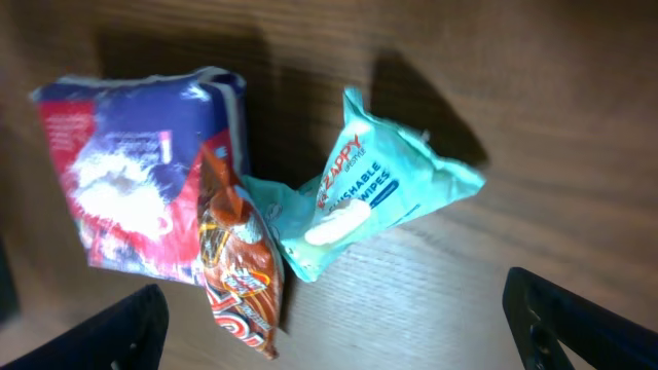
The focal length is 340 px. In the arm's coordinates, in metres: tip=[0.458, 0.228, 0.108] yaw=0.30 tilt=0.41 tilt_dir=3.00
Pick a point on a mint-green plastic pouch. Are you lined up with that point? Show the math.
Mint-green plastic pouch: at (387, 181)
Going straight down, the gripper lands at: (383, 217)
Error right in the image ~ 0.001 m
Error up in the image ~ 0.018 m
Image right, in the arm's axes = (cos(yaw), sin(yaw)) = (cos(0.30), sin(0.30)) = (0.955, 0.296)
Image up, in the arm's axes = (-sin(yaw), cos(yaw)) = (-0.296, 0.955)
Move = error right * image right + error up * image up = 0.001 * (0.955, 0.296) + 0.018 * (-0.296, 0.955) = (-0.004, 0.017) m
Target = tip + move = (0.458, 0.228) + (-0.004, 0.017) = (0.454, 0.245) m
Length of the move = sqrt((-0.004)**2 + 0.017**2) = 0.017 m
Lined up (within 0.02 m)? 0.017 < 0.02, so yes
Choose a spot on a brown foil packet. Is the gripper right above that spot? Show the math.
Brown foil packet: at (243, 268)
Going straight down, the gripper lands at: (383, 217)
Error right in the image ~ -0.071 m
Error up in the image ~ -0.033 m
Image right, in the arm's axes = (cos(yaw), sin(yaw)) = (cos(0.30), sin(0.30)) = (0.955, 0.296)
Image up, in the arm's axes = (-sin(yaw), cos(yaw)) = (-0.296, 0.955)
Move = error right * image right + error up * image up = -0.071 * (0.955, 0.296) + (-0.033) * (-0.296, 0.955) = (-0.058, -0.053) m
Target = tip + move = (0.458, 0.228) + (-0.058, -0.053) = (0.400, 0.175) m
Length of the move = sqrt((-0.058)**2 + (-0.053)**2) = 0.079 m
Lined up (within 0.02 m)? 0.079 >= 0.02, so no
